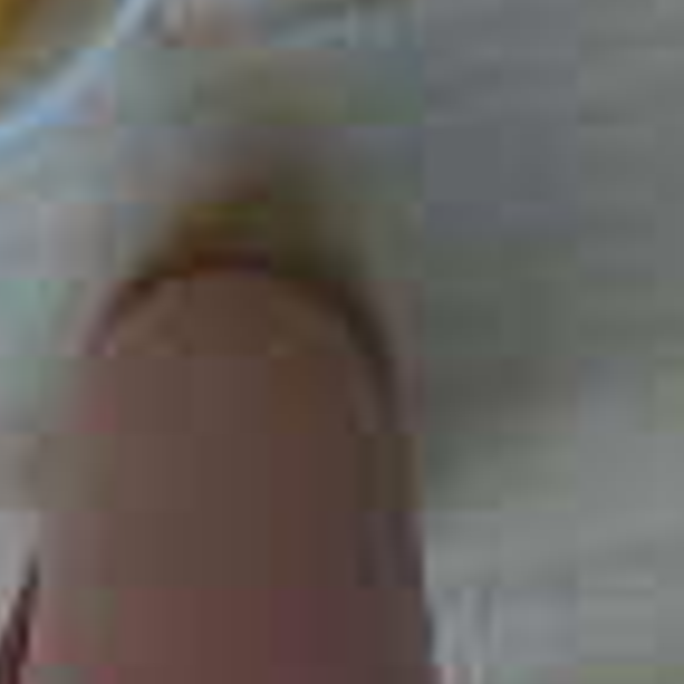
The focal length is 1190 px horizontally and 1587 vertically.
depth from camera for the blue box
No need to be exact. can't see any blue box
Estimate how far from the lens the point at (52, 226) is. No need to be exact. 22 centimeters
